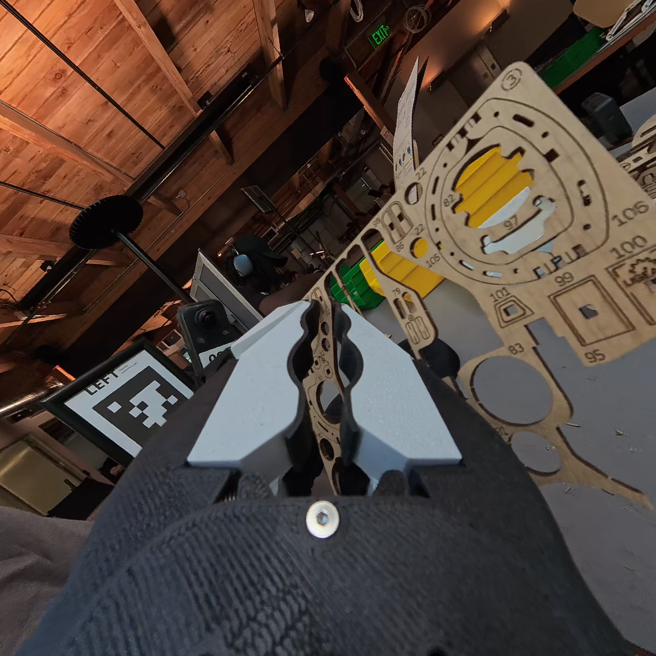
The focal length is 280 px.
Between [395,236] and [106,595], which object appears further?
[395,236]

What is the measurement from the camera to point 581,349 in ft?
0.26

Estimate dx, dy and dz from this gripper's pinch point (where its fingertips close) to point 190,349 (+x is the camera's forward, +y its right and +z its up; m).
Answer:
(0.112, -0.131, -0.034)

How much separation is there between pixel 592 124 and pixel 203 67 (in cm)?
423.3

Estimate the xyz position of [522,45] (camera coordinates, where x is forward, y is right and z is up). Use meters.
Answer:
(4.644, 3.283, 4.759)

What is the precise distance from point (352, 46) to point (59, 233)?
5.21 metres

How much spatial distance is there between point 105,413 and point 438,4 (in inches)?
298.00

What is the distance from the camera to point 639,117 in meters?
0.40

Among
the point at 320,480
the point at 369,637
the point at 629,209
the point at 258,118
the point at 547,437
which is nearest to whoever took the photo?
the point at 369,637

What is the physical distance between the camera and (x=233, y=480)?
0.06m

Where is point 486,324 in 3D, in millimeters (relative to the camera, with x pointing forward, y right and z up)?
(288, 165, 4)

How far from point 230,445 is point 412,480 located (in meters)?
0.04

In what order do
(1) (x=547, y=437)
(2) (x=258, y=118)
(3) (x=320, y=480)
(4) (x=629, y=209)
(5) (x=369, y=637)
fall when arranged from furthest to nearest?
1. (2) (x=258, y=118)
2. (3) (x=320, y=480)
3. (1) (x=547, y=437)
4. (4) (x=629, y=209)
5. (5) (x=369, y=637)

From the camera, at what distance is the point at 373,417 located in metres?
0.07

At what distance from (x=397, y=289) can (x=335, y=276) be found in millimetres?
32

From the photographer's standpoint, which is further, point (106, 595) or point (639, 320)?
point (639, 320)

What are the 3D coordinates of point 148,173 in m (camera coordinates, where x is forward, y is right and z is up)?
(3.299, -2.148, 1.857)

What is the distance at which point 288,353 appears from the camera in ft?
0.32

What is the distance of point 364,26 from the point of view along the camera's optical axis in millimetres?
4401

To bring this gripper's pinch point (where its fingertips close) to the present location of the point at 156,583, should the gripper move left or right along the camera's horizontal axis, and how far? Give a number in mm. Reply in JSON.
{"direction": "left", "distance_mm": 25}

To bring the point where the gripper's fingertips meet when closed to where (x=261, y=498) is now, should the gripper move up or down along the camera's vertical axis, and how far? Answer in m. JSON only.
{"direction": "down", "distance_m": 0.048}

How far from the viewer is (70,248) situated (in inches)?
146.15

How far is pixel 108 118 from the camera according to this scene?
279.9 centimetres

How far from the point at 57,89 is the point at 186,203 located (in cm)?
247.3

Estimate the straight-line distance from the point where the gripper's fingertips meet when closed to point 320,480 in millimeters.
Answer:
219

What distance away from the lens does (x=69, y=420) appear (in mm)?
545

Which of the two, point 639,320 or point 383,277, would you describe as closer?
point 639,320
